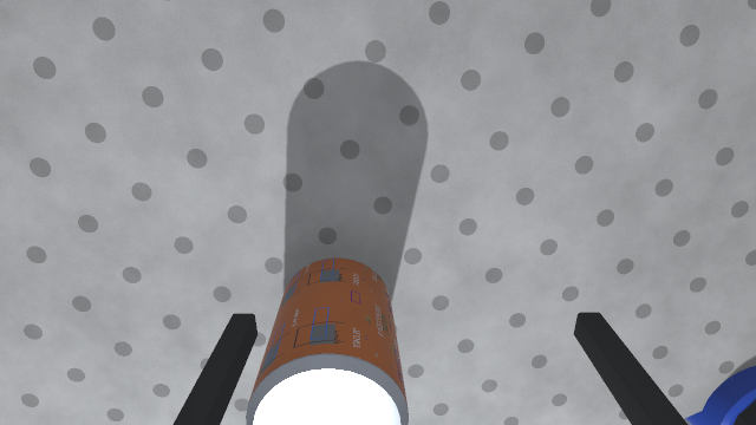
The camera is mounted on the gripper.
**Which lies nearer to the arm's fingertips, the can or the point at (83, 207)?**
It's the can that's closer.

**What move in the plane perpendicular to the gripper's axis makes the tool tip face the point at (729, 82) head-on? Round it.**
Roughly 20 cm to the right and 6 cm up.

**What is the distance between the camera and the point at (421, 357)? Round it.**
Maybe 31 cm.

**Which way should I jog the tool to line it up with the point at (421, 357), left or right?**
I'd say right.

